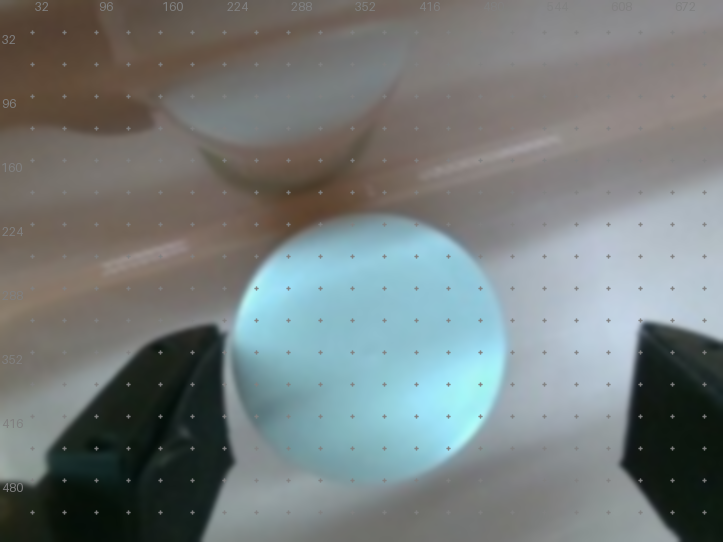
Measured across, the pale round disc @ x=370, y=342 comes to 3.4 cm.
